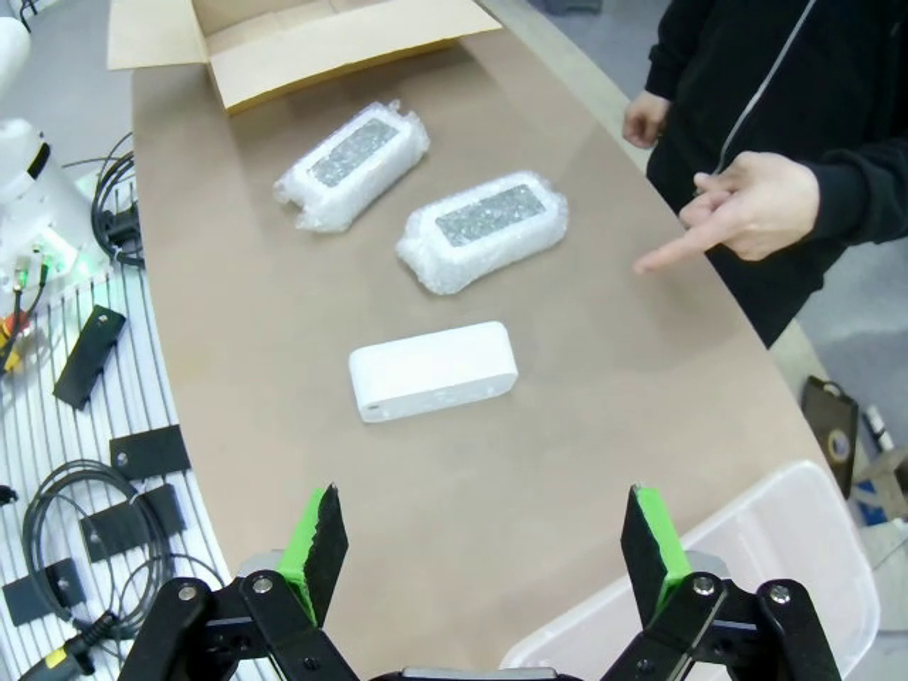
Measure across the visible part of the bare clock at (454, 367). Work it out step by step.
Actual span ≈ 12.9 cm
Opposite edges: (354, 388), (512, 355)
Apparent span = √((512 − 354)² + (388 − 355)²) = 161 px
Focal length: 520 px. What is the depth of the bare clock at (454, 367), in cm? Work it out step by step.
Distance from the camera = focal length × actual span ÷ apparent span = 520 × 12.9 ÷ 161 = 41.7 cm
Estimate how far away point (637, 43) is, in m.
1.964
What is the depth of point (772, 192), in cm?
34.9
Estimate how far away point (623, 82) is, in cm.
182.6
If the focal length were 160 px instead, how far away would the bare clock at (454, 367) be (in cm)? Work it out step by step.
Distance from the camera = focal length × actual span ÷ apparent span = 160 × 12.9 ÷ 161 = 12.8 cm
